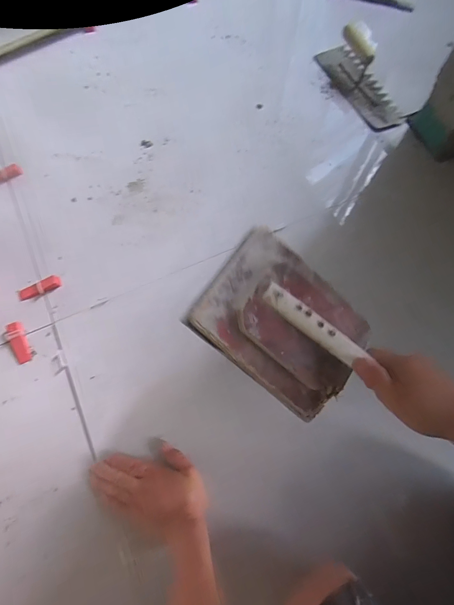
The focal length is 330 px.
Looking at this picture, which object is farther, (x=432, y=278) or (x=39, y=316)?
(x=432, y=278)

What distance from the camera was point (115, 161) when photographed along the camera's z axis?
2.320 ft

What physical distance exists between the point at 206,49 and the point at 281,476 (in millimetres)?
992

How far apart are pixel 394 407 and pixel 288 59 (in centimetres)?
84.1

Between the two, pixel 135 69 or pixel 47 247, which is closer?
pixel 47 247

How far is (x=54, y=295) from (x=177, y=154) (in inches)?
15.21

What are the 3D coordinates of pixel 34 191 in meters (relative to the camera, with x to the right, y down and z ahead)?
(-0.399, -0.229, 0.679)

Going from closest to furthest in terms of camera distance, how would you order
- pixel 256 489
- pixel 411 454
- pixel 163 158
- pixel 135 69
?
pixel 411 454 < pixel 256 489 < pixel 163 158 < pixel 135 69

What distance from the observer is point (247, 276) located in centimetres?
39.7

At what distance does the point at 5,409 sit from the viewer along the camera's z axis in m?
0.538

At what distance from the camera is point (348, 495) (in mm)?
518

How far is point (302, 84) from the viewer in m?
0.774

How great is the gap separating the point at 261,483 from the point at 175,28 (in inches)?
42.05

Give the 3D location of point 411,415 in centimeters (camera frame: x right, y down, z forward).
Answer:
(20.3, 12.4, 35.9)

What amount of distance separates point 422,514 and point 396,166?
81.3 centimetres

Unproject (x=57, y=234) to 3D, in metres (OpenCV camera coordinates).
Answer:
(-0.336, -0.134, 0.646)

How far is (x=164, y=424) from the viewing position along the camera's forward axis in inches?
22.68

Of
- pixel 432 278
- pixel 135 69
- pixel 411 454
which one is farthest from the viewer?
pixel 432 278

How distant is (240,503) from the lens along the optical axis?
537 millimetres

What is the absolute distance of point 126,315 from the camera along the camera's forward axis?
1.998 feet

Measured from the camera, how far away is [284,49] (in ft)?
2.677

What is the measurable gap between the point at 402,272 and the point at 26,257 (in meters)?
1.143

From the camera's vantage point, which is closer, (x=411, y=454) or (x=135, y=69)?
(x=411, y=454)
